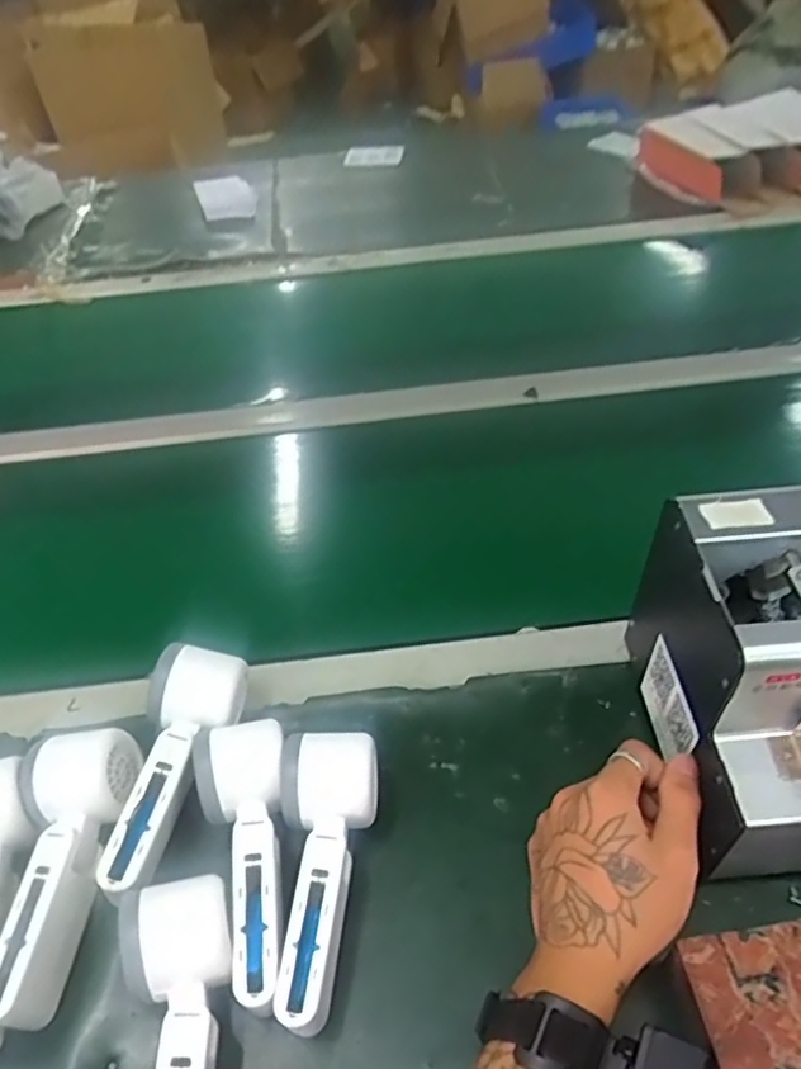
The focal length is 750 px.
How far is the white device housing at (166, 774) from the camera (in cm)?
47.4
